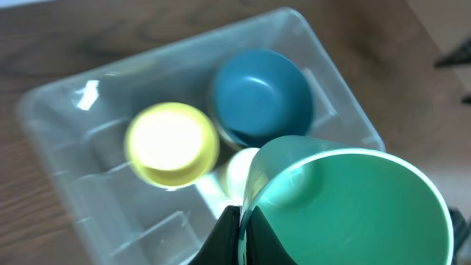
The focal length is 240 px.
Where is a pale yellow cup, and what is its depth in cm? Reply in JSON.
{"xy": [171, 139], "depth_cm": 37.1}
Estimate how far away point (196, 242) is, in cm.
36.9
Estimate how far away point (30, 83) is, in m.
0.35
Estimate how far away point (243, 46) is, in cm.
38.7
